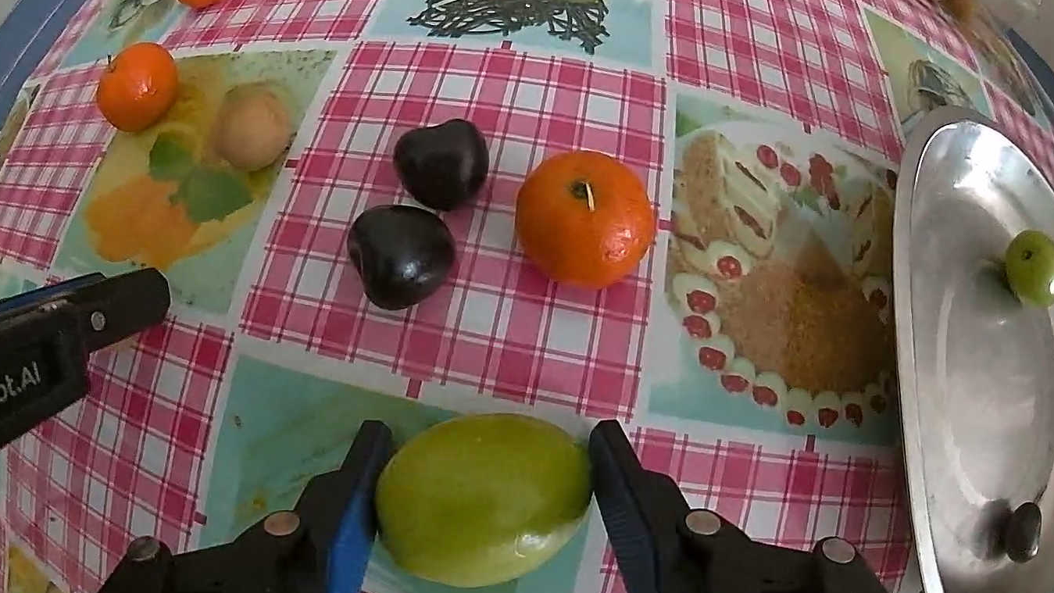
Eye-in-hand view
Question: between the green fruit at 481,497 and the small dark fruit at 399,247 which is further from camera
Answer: I'd go with the small dark fruit.

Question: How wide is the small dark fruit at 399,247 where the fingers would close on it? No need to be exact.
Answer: 1 in or so.

